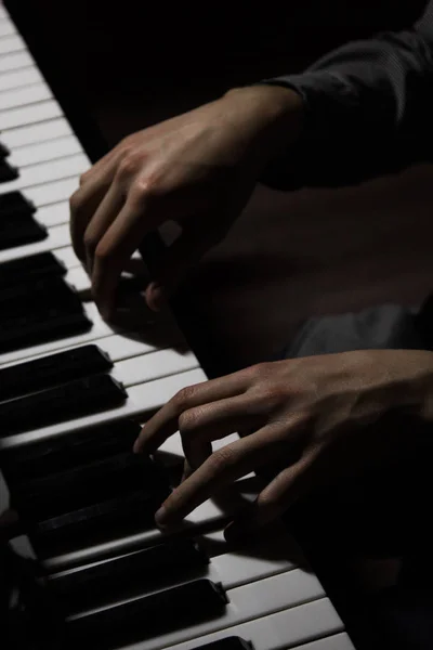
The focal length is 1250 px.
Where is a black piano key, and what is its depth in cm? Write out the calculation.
Location: (151, 614)
Opposite edges: (68, 636), (226, 597)
Size in the image = sqrt((226 - 68)^2 + (636 - 597)^2) = 163 px
True size ≈ 9.0 cm
Depth = focal length * true size / size in the image = 1250 * 9.0 / 163 = 69.0 cm
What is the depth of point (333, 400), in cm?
72.6
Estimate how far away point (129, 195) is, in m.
0.794
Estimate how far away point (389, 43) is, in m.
0.955
